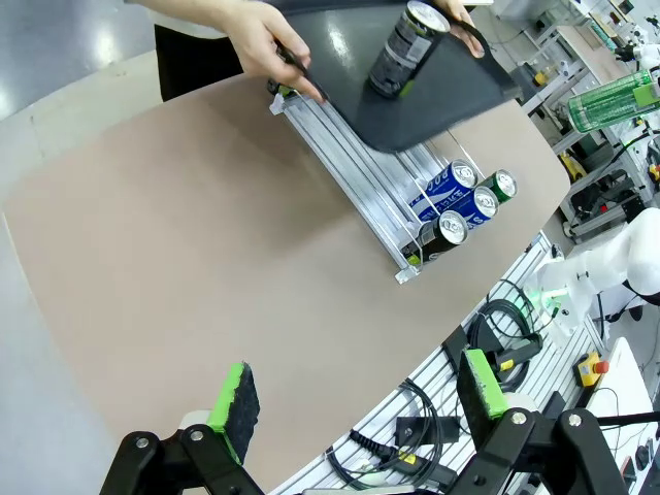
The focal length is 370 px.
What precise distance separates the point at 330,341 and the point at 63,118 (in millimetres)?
1640

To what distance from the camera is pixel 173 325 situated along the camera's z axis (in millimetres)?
467

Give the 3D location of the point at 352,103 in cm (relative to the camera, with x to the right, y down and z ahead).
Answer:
(2.8, -18.6, 44.4)

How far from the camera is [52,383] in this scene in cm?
100.4

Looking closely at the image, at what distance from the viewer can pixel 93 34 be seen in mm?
1507

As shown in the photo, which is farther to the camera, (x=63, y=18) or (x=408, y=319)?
(x=63, y=18)

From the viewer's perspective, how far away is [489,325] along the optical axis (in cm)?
82.3

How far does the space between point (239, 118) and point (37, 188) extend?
358 millimetres

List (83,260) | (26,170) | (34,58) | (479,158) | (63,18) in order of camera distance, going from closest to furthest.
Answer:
(83,260)
(479,158)
(26,170)
(34,58)
(63,18)

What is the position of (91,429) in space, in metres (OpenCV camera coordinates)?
(-0.831, 0.618, 1.009)

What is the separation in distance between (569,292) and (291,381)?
0.749 m

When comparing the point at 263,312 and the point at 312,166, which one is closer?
the point at 263,312

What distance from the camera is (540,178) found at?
0.849 metres

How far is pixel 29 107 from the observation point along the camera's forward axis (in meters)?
1.274

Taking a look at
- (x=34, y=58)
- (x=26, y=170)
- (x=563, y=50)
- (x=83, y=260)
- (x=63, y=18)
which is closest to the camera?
(x=83, y=260)

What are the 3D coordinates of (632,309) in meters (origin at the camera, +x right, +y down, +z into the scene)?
(2.464, 0.470, 2.297)

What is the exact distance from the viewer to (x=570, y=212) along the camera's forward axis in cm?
220.1

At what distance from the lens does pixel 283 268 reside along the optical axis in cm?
54.4

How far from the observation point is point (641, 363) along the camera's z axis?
222.0 centimetres

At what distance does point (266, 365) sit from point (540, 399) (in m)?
0.748

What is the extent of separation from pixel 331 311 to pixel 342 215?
0.161 meters

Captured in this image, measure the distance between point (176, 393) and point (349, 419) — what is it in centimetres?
24.6

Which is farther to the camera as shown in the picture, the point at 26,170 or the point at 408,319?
the point at 26,170
